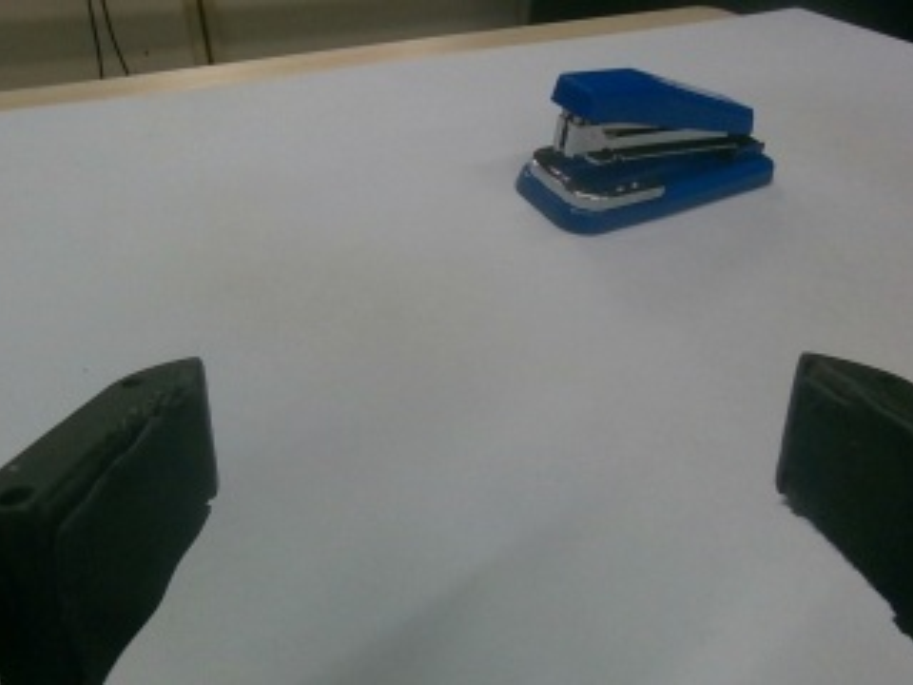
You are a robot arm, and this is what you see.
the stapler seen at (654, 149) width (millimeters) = 67
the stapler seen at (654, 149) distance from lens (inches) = 11.3
